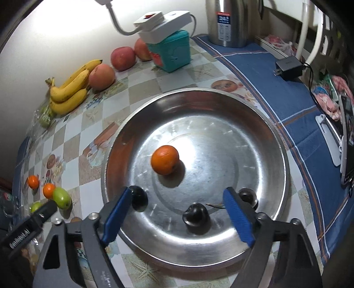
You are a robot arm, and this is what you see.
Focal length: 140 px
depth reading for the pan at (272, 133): 13.7 cm
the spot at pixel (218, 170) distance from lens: 16.6 cm
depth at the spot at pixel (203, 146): 18.2 cm
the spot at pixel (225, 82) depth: 22.2 cm
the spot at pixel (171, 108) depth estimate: 19.7 cm
